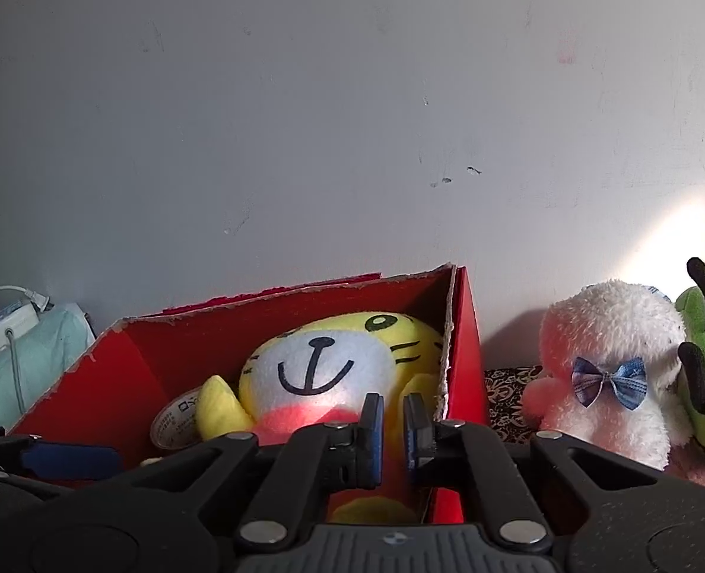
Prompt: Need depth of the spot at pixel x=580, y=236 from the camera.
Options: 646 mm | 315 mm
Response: 315 mm

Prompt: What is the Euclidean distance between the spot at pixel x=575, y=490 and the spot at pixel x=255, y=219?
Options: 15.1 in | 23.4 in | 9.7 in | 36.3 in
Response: 15.1 in

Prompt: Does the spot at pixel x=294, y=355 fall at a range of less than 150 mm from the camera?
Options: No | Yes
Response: No

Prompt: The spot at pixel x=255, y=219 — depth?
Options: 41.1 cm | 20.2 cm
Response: 41.1 cm

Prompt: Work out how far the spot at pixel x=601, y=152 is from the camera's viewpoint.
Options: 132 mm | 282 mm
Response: 282 mm

